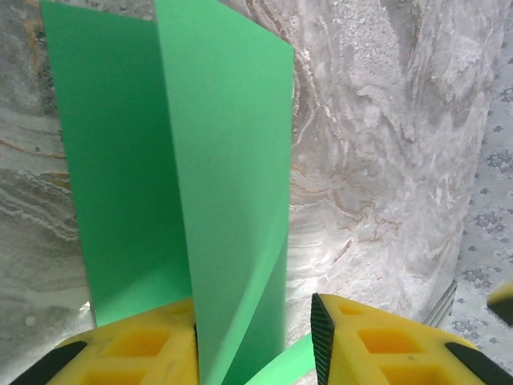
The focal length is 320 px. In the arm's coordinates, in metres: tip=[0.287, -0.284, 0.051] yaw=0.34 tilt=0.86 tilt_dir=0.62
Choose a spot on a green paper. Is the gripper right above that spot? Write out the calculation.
Green paper: pixel (106, 62)
Spot straight below the gripper: (195, 274)
Error right in the image: about -0.023 m
Error up in the image: about 0.070 m
Image right, in the arm's axes = (cos(yaw), sin(yaw)) = (cos(0.34), sin(0.34)) = (0.943, 0.333)
Image up, in the arm's axes = (-sin(yaw), cos(yaw)) = (-0.333, 0.943)
Move = error right * image right + error up * image up = -0.023 * (0.943, 0.333) + 0.070 * (-0.333, 0.943) = (-0.045, 0.058) m
Target = tip + move = (0.287, -0.284) + (-0.045, 0.058) = (0.242, -0.226) m
Distance to move = sqrt((-0.045)^2 + 0.058^2) = 0.073 m
Lined up (within 0.02 m)? 0.073 >= 0.02, so no
